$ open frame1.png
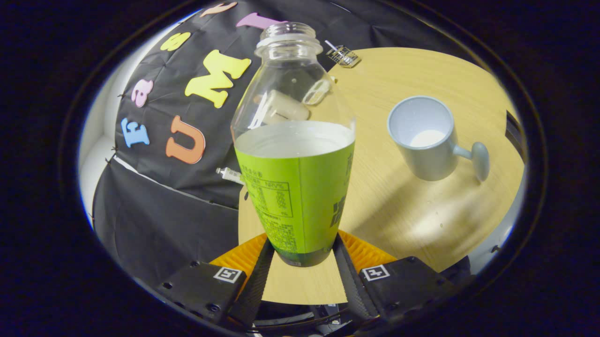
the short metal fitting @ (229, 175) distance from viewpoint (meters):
0.640
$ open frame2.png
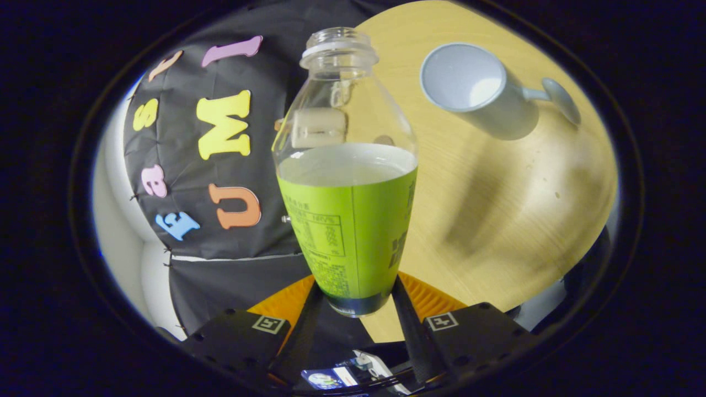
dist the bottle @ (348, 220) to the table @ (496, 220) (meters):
0.184
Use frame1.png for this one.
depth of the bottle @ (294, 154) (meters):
0.056
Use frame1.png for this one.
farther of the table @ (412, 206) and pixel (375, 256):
table @ (412, 206)
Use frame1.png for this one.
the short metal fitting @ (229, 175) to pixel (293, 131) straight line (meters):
0.676
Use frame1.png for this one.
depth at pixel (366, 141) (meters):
0.278
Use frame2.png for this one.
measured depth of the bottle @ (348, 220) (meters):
0.065
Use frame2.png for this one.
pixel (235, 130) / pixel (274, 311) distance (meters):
0.841
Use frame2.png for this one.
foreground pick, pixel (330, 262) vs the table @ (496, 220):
pixel (330, 262)
